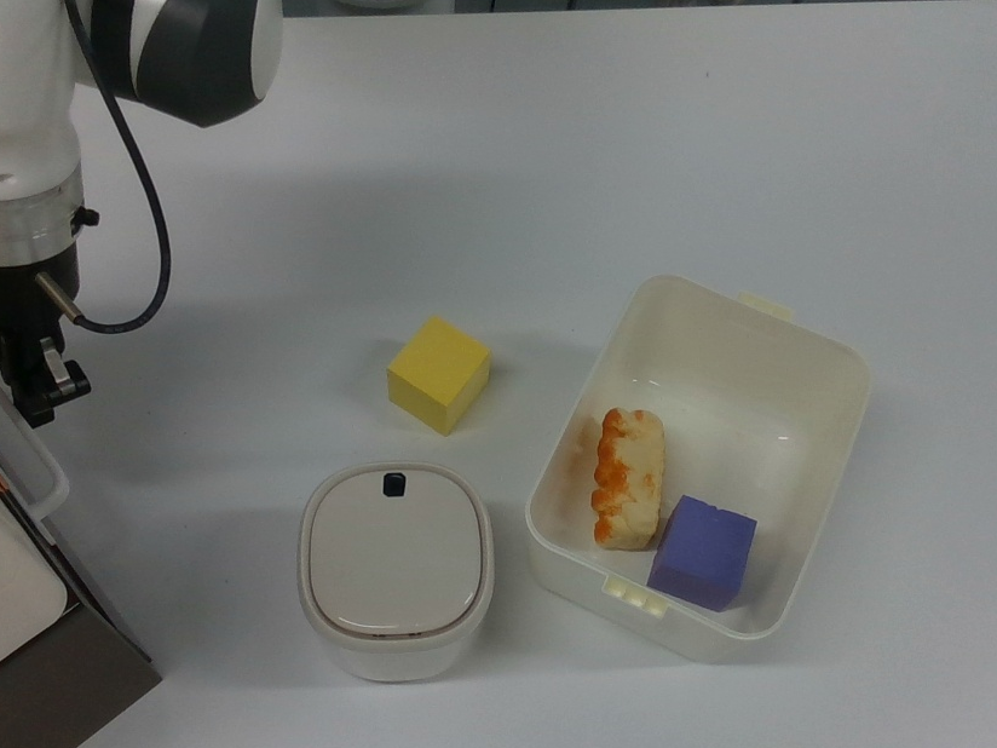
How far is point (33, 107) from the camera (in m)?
0.529
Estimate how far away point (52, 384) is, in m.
0.666
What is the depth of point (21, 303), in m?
0.625
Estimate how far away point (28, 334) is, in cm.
64.8
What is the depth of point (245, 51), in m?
0.577
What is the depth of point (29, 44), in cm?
50.6
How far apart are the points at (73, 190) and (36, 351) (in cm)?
11.5
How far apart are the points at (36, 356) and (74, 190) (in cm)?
11.7
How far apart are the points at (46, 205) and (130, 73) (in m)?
0.084
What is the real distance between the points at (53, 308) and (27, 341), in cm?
2.9
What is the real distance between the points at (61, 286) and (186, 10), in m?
0.181
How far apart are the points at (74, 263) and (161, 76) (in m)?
0.134
